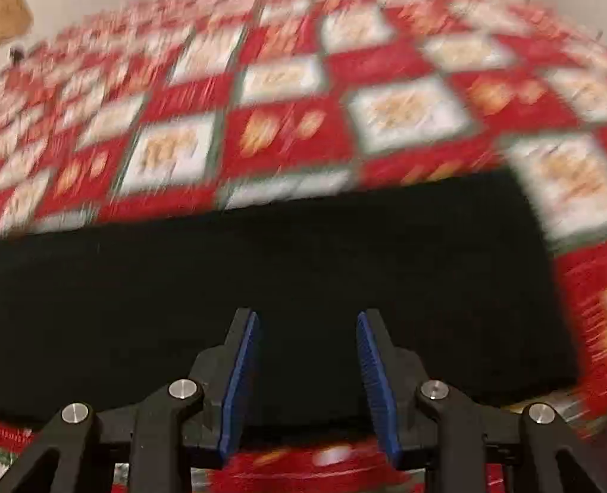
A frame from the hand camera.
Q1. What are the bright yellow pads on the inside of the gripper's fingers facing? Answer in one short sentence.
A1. The pads are blue, not yellow, and they face each other.

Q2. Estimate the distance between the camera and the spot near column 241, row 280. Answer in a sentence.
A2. The spot near column 241, row 280 appears at a camera distance of 19.4 centimetres.

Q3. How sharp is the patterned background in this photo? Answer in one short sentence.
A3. The patterned background is blurry and out of focus.

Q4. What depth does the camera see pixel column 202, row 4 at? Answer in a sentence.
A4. Pixel column 202, row 4 appears at a camera distance of 66.1 centimetres.

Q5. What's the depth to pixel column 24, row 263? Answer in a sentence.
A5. The camera is separated from pixel column 24, row 263 by 23.0 centimetres.

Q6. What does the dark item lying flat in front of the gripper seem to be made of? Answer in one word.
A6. Fabric

